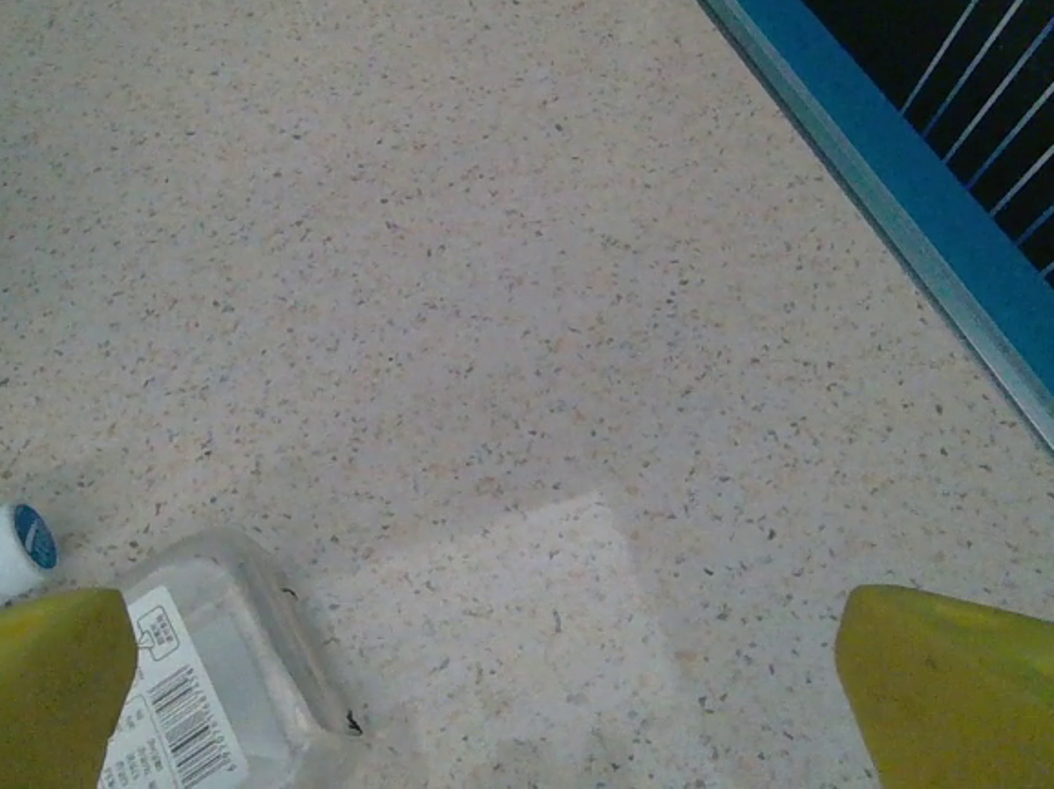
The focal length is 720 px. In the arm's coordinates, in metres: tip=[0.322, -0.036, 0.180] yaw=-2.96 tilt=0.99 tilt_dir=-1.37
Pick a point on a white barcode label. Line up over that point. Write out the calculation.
White barcode label: pixel (205, 682)
Spot straight below the gripper: (497, 718)
Offset right in the picture ≈ -0.081 m
Offset up in the picture ≈ 0.006 m
Picture right, in the arm's axes = (cos(yaw), sin(yaw)) = (cos(-2.96), sin(-2.96)) = (-0.984, -0.181)
Picture up, in the arm's axes = (-sin(yaw), cos(yaw)) = (0.181, -0.984)
Move = offset right · picture right + offset up · picture up = -0.081 · (-0.984, -0.181) + 0.006 · (0.181, -0.984) = (0.081, 0.009) m
New position = tip + move = (0.322, -0.036) + (0.081, 0.009) = (0.403, -0.027) m
Distance to move = √(0.081² + 0.009²) = 0.081 m
Lined up already (within 0.02 m)? 0.081 ≥ 0.02, so no
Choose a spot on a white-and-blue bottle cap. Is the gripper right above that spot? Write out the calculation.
White-and-blue bottle cap: pixel (0, 552)
Spot straight below the gripper: (497, 718)
Offset right in the picture ≈ -0.158 m
Offset up in the picture ≈ 0.045 m
Picture right, in the arm's axes = (cos(yaw), sin(yaw)) = (cos(-2.96), sin(-2.96)) = (-0.984, -0.181)
Picture up, in the arm's axes = (-sin(yaw), cos(yaw)) = (0.181, -0.984)
Move = offset right · picture right + offset up · picture up = -0.158 · (-0.984, -0.181) + 0.045 · (0.181, -0.984) = (0.164, -0.016) m
New position = tip + move = (0.322, -0.036) + (0.164, -0.016) = (0.486, -0.052) m
Distance to move = √(0.164² + (-0.016)²) = 0.165 m
Lined up (within 0.02 m)? 0.165 ≥ 0.02, so no
